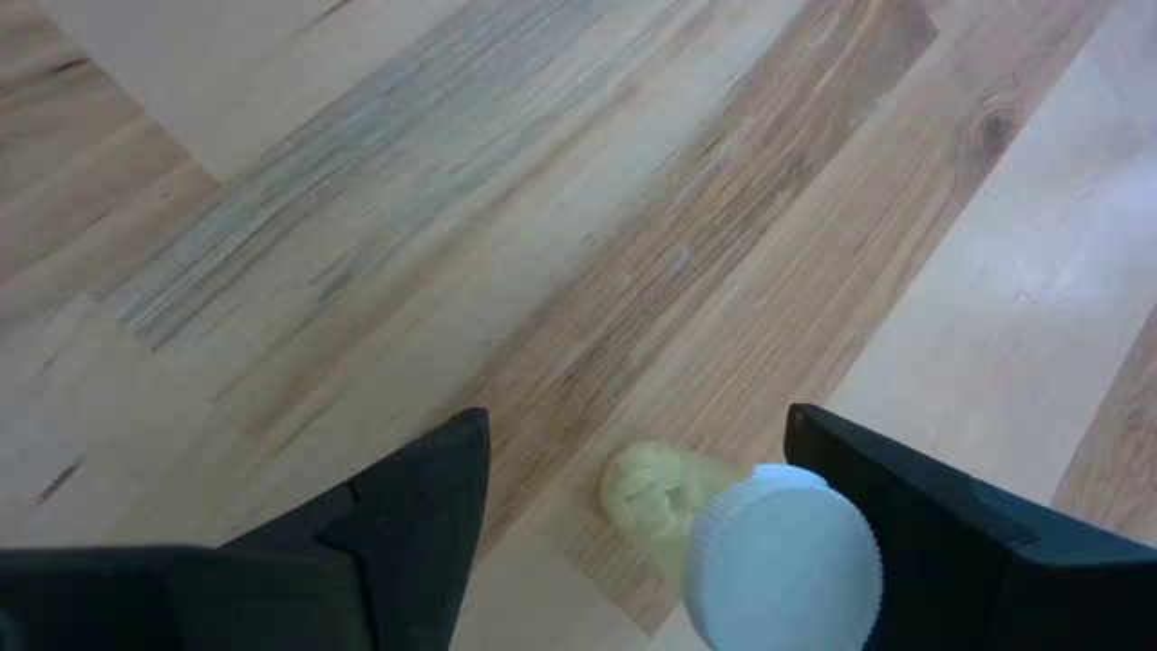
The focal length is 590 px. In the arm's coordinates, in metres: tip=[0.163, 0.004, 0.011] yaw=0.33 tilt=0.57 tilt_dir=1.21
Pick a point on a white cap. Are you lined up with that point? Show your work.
White cap: at (785, 570)
Spot straight below the gripper: (590, 425)
Offset right in the image ≈ -0.004 m
Offset up in the image ≈ -0.012 m
Image right, in the arm's axes = (cos(yaw), sin(yaw)) = (cos(0.33), sin(0.33)) = (0.946, 0.324)
Image up, in the arm's axes = (-sin(yaw), cos(yaw)) = (-0.324, 0.946)
Move = offset right * image right + offset up * image up = -0.004 * (0.946, 0.324) + (-0.012) * (-0.324, 0.946) = (0.000, -0.013) m
New position = tip + move = (0.163, 0.004) + (0.000, -0.013) = (0.163, -0.009) m
Distance to move = sqrt(0.000^2 + (-0.013)^2) = 0.013 m
Lined up (within 0.02 m)? 0.013 < 0.02, so yes
